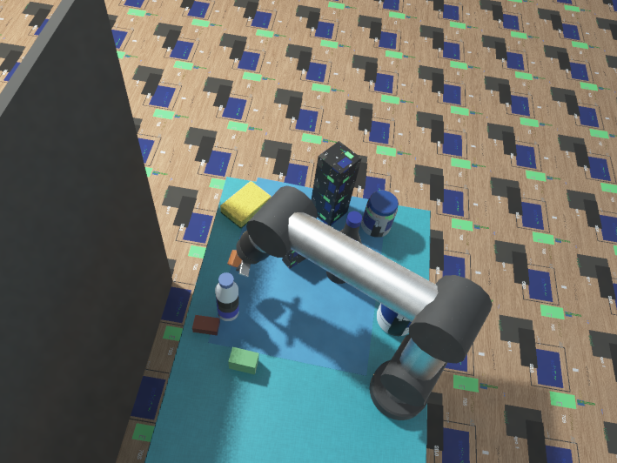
Q: For the spot at pixel column 298, row 174 and the box at column 334, row 182, which is farther from the camera?
A: the spot at pixel column 298, row 174
Q: Depth of the jar at column 379, row 213 from the viewer? Answer in inches. Round it.
A: Roughly 50 inches.
Q: Say the depth of the block at column 206, row 325. Answer in inches. Round it.
A: The depth is 46 inches.
